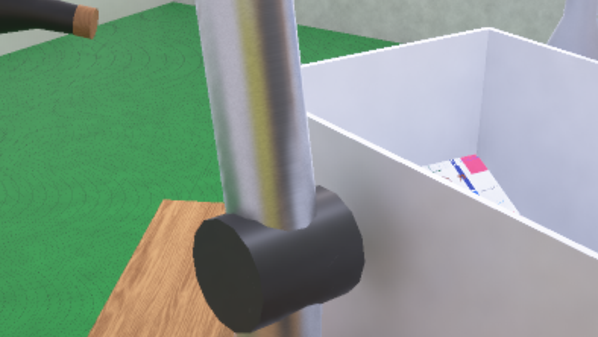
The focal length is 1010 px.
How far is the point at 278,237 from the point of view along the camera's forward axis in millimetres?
649

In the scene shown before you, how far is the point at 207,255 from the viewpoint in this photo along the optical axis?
67.9 cm

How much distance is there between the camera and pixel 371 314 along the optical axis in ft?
2.509

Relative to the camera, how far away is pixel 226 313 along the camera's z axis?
0.677m

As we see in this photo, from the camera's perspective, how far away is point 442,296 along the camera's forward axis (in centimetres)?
68.9

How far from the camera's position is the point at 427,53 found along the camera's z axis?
97.4cm

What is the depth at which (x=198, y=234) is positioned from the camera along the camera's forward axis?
681 millimetres

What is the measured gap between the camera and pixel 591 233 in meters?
0.957
